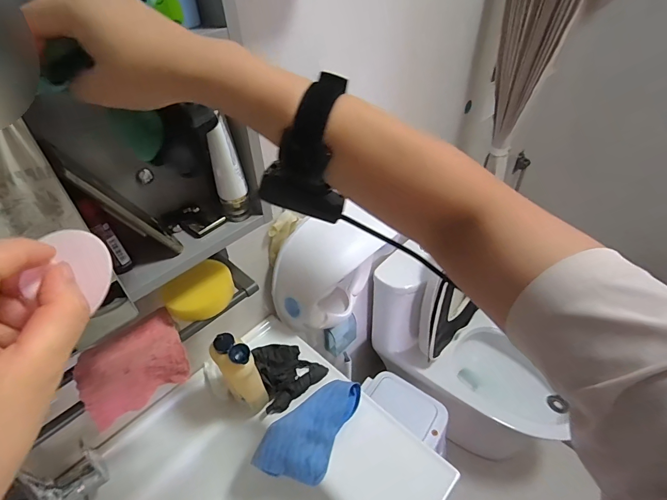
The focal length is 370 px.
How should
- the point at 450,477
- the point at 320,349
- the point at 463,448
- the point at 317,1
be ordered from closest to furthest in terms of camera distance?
the point at 450,477 → the point at 317,1 → the point at 320,349 → the point at 463,448

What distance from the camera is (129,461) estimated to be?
2.169 ft

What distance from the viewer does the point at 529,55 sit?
2.962ft

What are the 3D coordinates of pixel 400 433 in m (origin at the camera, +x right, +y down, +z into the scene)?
(0.121, 0.329, 0.662)

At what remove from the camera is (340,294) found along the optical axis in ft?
3.35

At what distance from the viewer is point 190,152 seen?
12.88 inches

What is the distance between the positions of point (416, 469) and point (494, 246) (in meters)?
0.55

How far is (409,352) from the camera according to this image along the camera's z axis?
1276mm

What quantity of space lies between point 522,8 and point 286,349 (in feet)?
3.12

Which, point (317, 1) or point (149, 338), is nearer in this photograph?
point (149, 338)

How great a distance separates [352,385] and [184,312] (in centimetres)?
33.7

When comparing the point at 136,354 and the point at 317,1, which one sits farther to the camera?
the point at 317,1

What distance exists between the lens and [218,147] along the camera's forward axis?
43.7cm

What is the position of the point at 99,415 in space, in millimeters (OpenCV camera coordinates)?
(-284, 201, 450)

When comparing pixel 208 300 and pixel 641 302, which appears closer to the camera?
pixel 641 302

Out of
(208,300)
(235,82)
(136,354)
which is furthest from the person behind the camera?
(208,300)

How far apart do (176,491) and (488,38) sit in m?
1.25

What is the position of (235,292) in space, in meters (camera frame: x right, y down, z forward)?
(-0.153, 0.066, 0.577)

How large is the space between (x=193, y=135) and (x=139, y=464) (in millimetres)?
642

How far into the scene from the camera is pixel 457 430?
1559 mm

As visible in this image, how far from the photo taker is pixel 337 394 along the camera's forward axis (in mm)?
673

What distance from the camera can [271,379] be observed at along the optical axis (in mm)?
705

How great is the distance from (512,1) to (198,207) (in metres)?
0.89
